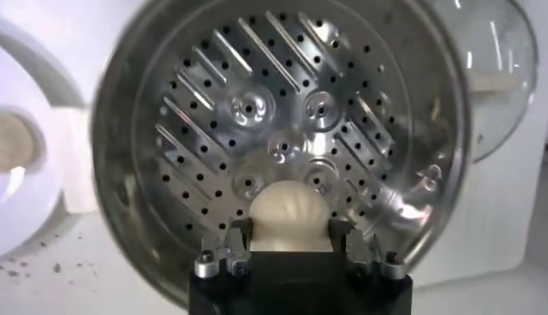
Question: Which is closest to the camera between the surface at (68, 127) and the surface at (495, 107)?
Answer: surface at (68, 127)

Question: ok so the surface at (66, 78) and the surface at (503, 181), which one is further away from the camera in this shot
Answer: surface at (503, 181)

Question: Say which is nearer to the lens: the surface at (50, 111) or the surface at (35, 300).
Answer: surface at (50, 111)

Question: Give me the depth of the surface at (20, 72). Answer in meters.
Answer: 0.327

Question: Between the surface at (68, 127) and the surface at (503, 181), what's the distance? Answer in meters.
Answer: 0.724

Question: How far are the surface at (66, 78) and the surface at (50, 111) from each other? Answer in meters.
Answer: 0.046

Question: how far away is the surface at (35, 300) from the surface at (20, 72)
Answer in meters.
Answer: 0.325

